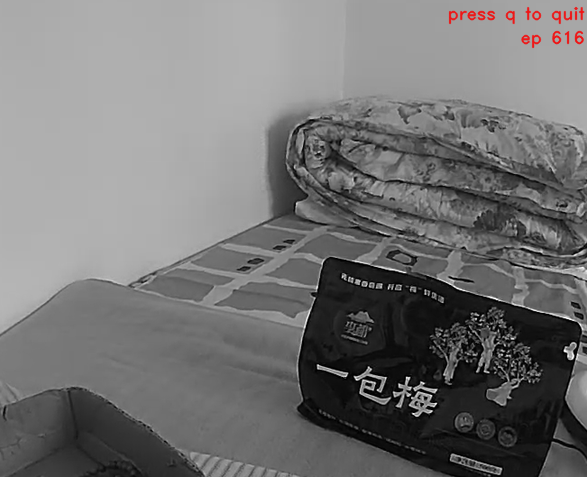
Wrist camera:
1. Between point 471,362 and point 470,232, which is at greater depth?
point 470,232
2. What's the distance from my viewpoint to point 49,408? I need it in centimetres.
39.5 centimeters
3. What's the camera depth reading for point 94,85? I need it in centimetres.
74.5 centimeters
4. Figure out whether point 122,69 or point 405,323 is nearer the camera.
point 405,323
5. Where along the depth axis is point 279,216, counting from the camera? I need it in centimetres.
135.8 centimeters
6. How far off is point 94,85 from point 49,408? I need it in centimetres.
51.0 centimeters
